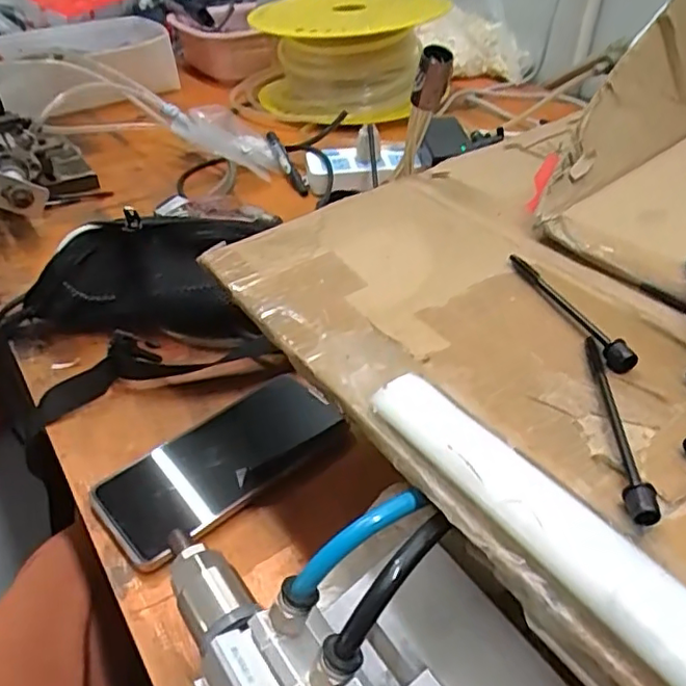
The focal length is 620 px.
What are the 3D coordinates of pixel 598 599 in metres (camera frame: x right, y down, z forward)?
(0.076, 0.076, 0.184)

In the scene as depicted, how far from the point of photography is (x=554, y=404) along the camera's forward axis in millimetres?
261

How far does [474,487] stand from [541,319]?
4.76 inches

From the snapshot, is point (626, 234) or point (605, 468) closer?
point (605, 468)

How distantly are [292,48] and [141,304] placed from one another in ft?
1.65

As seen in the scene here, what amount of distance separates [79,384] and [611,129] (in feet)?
1.35

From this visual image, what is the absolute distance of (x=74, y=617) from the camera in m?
0.42

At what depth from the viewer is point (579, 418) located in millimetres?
255

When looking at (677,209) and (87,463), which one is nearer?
(677,209)

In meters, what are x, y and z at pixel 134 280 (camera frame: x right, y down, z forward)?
(-0.171, -0.052, 0.509)

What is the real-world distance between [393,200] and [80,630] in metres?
0.36

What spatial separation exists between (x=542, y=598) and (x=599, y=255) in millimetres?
199

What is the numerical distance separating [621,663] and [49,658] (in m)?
0.37

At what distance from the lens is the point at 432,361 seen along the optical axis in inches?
11.41

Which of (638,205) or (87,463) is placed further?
(87,463)

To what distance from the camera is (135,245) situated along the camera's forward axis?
0.51m

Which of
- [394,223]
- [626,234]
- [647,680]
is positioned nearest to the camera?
[647,680]

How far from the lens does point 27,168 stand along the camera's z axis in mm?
688

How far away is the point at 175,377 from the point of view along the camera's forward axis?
487 millimetres

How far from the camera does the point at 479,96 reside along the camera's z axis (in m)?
1.05

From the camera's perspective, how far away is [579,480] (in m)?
0.23

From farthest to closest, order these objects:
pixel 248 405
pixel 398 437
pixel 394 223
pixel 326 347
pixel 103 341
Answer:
pixel 103 341 → pixel 248 405 → pixel 394 223 → pixel 326 347 → pixel 398 437

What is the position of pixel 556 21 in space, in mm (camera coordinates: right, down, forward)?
(343, -517, 993)
